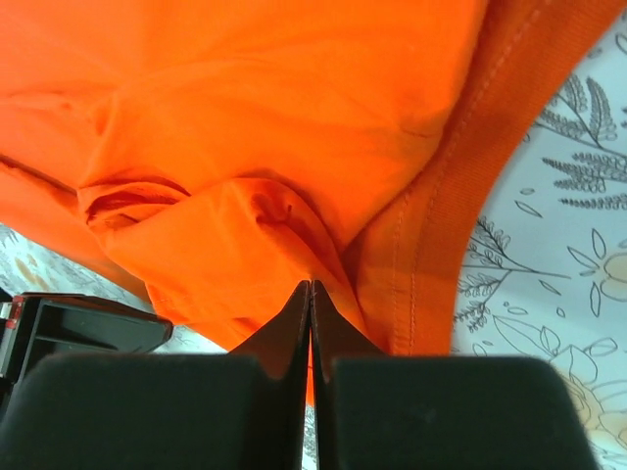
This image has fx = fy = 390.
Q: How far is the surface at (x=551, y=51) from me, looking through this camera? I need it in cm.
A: 10.1 cm
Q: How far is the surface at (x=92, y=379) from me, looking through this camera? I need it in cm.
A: 3.3 cm
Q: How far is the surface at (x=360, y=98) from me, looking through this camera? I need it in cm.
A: 11.4 cm
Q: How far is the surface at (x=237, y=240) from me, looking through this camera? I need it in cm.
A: 17.1 cm
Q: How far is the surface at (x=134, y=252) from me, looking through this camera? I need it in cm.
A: 22.5 cm
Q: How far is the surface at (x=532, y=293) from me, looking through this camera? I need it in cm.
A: 13.8 cm
